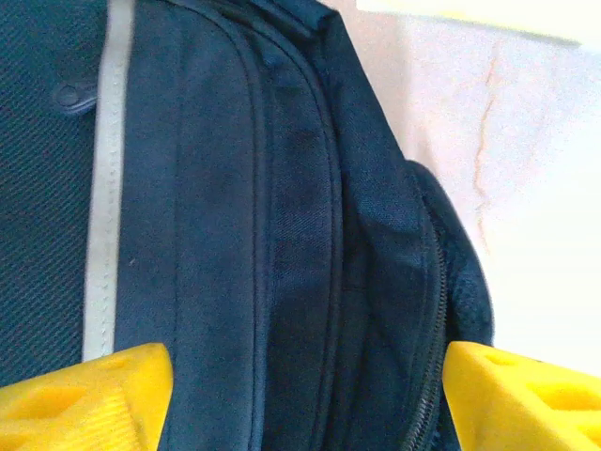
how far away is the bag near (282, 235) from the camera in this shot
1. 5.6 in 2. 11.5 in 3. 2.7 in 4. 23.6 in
1

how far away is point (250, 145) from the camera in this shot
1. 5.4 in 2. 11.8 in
1

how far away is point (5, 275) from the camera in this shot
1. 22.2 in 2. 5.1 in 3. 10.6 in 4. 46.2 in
2

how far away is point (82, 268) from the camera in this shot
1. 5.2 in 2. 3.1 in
1

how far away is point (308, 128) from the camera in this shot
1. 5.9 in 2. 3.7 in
1

